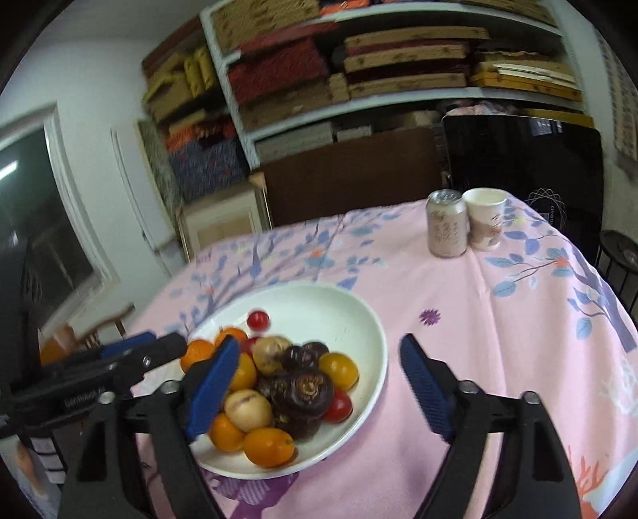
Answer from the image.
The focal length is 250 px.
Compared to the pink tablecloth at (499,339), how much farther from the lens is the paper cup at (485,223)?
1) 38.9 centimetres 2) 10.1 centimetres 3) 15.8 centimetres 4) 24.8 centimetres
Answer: 2
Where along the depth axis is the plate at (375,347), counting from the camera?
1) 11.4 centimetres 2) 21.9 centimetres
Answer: 2
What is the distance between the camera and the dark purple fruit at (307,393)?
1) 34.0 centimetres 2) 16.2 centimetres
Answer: 2
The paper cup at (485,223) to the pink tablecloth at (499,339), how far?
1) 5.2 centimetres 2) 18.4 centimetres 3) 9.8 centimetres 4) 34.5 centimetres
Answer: 2
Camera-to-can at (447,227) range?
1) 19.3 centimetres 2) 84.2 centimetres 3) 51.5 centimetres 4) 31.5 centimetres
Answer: 4
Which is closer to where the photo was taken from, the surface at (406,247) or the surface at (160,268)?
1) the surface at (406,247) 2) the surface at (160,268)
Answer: 1
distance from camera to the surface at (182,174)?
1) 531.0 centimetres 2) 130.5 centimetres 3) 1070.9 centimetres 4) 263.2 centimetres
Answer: 2
